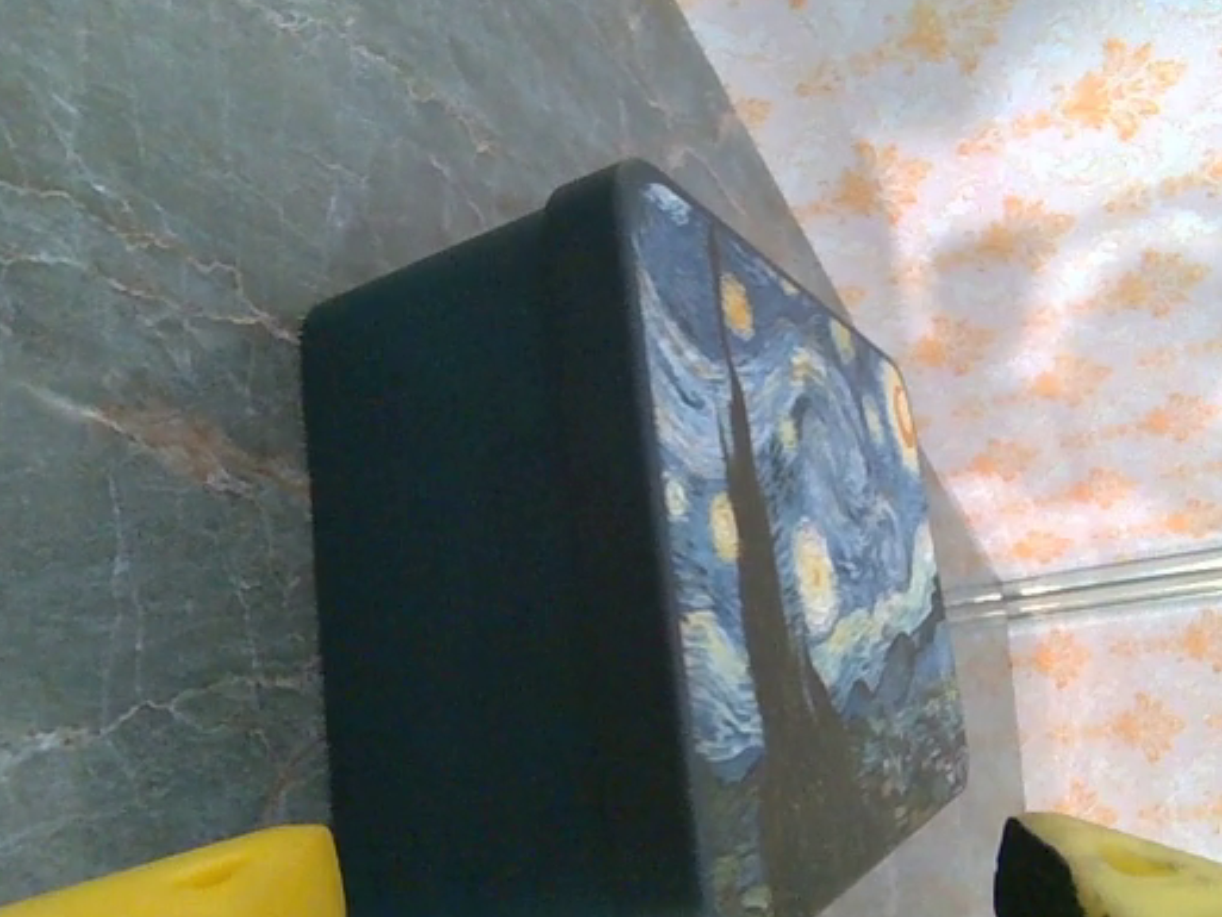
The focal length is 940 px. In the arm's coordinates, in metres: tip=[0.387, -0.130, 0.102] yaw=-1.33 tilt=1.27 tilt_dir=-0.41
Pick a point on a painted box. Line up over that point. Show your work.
Painted box: pixel (646, 703)
Spot straight below the gripper: (120, 888)
Gap right in the image ≈ 0.028 m
Gap up in the image ≈ 0.024 m
Image right, in the arm's axes = (cos(yaw), sin(yaw)) = (cos(-1.33), sin(-1.33)) = (0.238, -0.971)
Image up, in the arm's axes = (-sin(yaw), cos(yaw)) = (0.971, 0.238)
Move = gap right × image right + gap up × image up = 0.028 × (0.238, -0.971) + 0.024 × (0.971, 0.238) = (0.030, -0.021) m
New position = tip + move = (0.387, -0.130) + (0.030, -0.021) = (0.417, -0.151) m
Length of the move = √(0.030² + (-0.021)²) = 0.037 m
Already lined up (within 0.02 m)? 0.037 ≥ 0.02, so no
